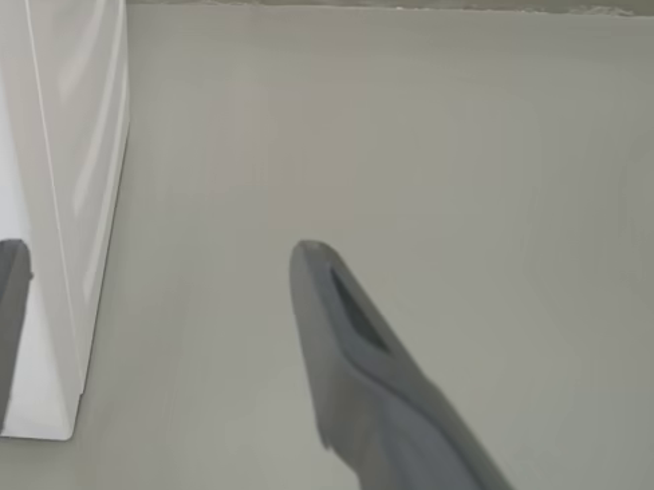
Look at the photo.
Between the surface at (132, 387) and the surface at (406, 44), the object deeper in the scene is the surface at (406, 44).
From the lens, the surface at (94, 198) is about 52.3 centimetres away.
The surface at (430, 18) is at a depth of 111.9 centimetres.
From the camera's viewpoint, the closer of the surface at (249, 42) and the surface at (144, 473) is the surface at (144, 473).
